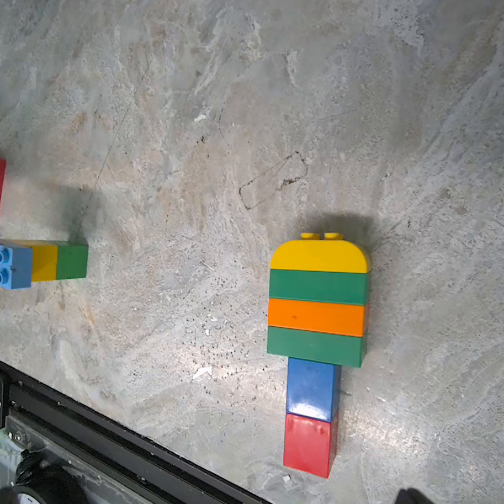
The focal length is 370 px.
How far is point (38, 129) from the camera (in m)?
0.406
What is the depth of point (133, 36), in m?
0.337
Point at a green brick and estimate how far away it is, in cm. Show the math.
Pixel: (315, 346)
Opposite edges: (267, 342), (363, 352)
Span in pixels = √((363 − 267)² + (352 − 342)²) = 97 px
Actual span ≈ 6.3 cm
Depth = focal length × actual span / span in pixels = 370 × 6.3 / 97 = 24.0 cm
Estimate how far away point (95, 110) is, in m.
0.365
